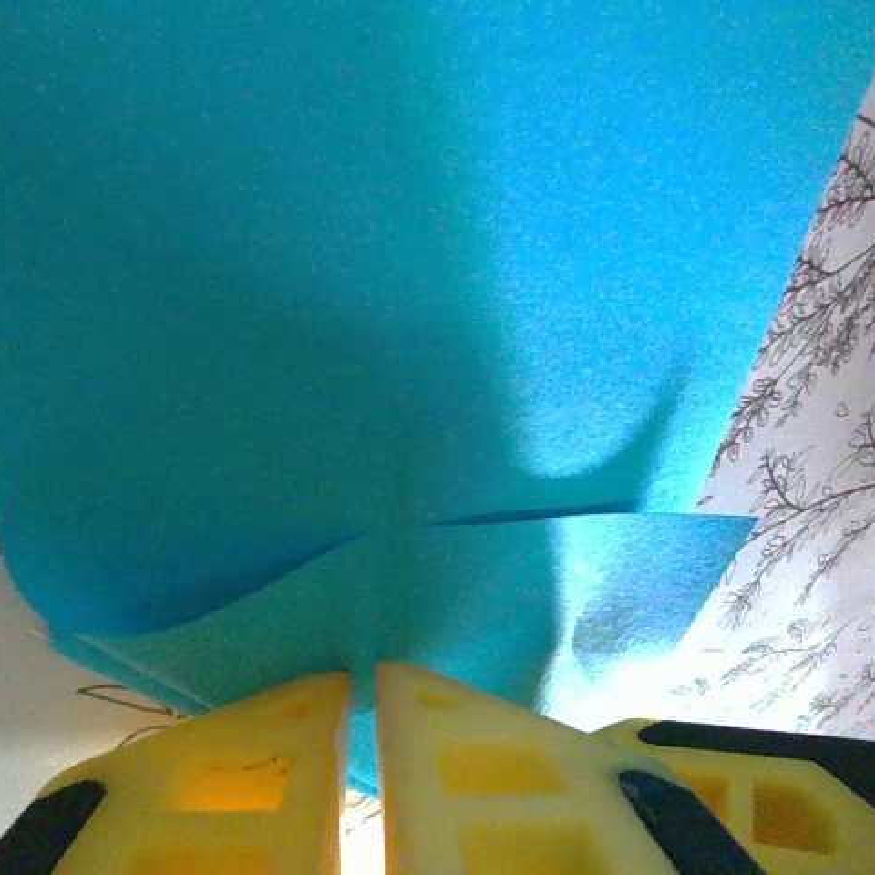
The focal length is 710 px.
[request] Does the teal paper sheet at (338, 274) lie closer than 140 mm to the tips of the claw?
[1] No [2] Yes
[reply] 2
